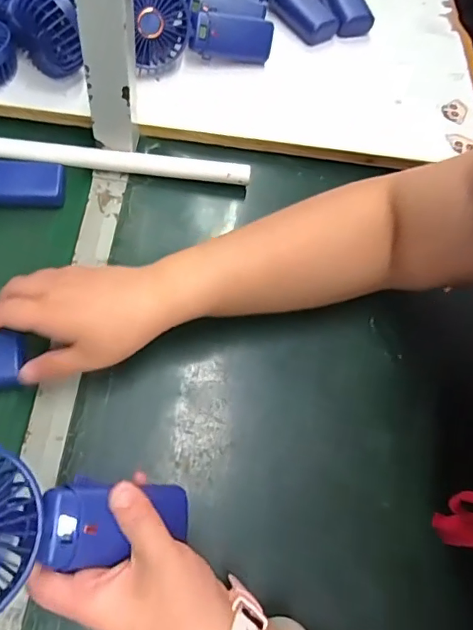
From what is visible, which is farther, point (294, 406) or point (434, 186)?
point (294, 406)

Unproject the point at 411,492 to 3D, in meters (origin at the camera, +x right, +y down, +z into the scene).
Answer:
(0.124, 0.128, 0.393)

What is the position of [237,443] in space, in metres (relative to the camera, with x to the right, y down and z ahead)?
(-0.003, 0.097, 0.392)

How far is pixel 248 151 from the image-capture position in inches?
20.26

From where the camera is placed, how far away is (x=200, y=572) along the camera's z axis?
0.294m

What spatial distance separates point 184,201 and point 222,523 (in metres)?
0.290

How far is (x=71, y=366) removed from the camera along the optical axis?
34.6 cm

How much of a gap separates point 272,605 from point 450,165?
1.063 ft

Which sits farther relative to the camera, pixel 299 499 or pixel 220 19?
pixel 220 19

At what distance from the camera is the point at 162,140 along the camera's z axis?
50.1cm

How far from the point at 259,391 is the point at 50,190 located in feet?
0.882

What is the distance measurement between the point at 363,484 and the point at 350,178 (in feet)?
0.987

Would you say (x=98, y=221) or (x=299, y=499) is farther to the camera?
(x=98, y=221)

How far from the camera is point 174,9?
498mm

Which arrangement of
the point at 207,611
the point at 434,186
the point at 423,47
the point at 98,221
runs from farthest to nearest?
the point at 423,47
the point at 98,221
the point at 434,186
the point at 207,611

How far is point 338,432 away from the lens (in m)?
0.409

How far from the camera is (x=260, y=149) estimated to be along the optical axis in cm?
51.2

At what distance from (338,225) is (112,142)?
9.33 inches

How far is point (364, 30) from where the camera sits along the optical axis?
0.581 meters

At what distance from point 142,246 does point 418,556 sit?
0.321m

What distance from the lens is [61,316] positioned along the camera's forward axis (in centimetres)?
34.0

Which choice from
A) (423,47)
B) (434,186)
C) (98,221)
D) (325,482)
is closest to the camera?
(434,186)

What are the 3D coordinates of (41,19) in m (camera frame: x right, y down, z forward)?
(-0.193, -0.291, 0.436)
